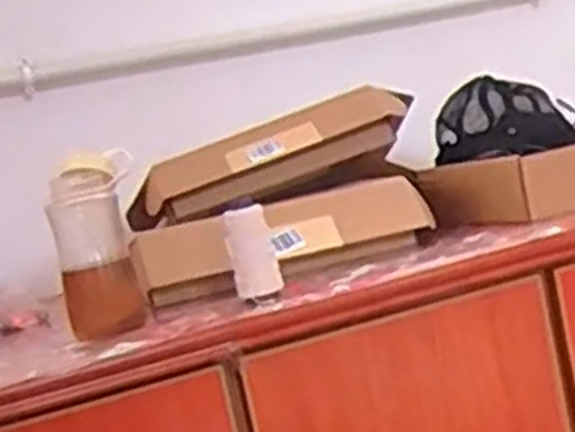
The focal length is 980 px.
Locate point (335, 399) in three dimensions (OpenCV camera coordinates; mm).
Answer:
(52, 197, 1048)

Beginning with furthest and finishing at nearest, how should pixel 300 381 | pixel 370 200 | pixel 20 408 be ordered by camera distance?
pixel 370 200 → pixel 300 381 → pixel 20 408

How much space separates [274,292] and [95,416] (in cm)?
25.1

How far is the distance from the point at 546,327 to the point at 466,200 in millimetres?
315

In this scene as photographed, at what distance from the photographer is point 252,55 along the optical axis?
5.939 feet

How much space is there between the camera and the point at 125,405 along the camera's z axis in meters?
0.989

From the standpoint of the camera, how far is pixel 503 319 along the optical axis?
3.595 ft

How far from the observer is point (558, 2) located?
73.41 inches

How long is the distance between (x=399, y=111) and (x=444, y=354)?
0.515 m

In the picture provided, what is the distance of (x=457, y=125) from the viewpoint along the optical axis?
4.680 feet

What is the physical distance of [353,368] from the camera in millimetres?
1046

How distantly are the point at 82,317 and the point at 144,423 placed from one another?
146 millimetres

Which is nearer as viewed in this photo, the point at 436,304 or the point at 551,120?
the point at 436,304

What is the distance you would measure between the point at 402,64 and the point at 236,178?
0.606 metres

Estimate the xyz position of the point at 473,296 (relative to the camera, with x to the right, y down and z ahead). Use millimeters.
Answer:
(205, 89, 1083)

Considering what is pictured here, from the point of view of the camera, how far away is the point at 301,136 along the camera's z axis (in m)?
1.440

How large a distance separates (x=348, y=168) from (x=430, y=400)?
19.81 inches

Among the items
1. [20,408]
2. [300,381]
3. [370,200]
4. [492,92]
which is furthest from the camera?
[492,92]

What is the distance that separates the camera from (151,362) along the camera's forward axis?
98.6 cm

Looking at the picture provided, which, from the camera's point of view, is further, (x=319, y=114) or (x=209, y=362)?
(x=319, y=114)

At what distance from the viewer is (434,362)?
1.062 m

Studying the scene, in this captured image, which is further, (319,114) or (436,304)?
(319,114)

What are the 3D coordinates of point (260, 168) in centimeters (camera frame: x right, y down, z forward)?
(-4.0, -6.9, 143.7)
